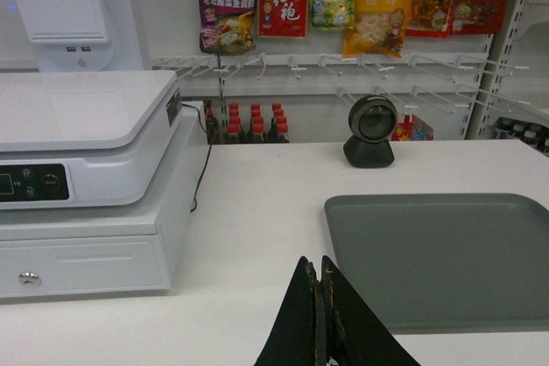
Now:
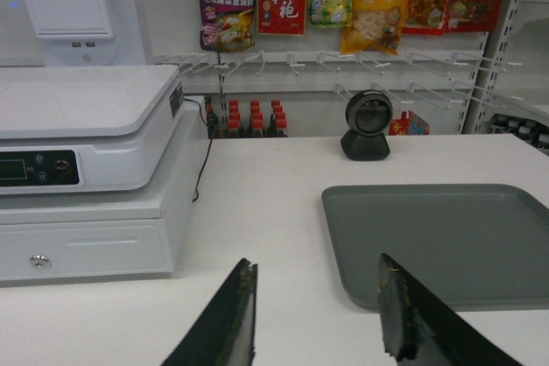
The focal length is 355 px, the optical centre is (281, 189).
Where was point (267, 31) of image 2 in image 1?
[268, 33]
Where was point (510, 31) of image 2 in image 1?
[515, 34]
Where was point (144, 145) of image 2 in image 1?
[138, 158]
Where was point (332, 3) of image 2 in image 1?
[334, 5]
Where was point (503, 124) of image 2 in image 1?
[507, 128]
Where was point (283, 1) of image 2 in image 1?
[284, 3]
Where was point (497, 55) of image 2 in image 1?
[502, 58]
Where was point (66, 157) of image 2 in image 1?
[56, 171]
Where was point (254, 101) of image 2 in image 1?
[254, 104]
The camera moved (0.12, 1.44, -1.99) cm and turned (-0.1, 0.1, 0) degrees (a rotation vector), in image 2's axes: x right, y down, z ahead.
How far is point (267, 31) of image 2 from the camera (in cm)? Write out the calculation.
Match in image 1: (268, 33)
Lens distortion: small
With the camera's turn undone = (268, 33) rotated by (0.1, -0.1, 0) degrees = (267, 32)
Parallax in y = 32 - 31 = 1 px, too small to triangulate
Estimated depth ≈ 106.9 cm
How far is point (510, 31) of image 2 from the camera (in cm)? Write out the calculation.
Match in image 1: (515, 34)
Lens distortion: small
With the camera's turn undone = (515, 34) rotated by (0.1, -0.1, 0) degrees = (514, 33)
Parallax in x = 514 - 510 = 4 px, too small to triangulate
Estimated depth ≈ 114.7 cm
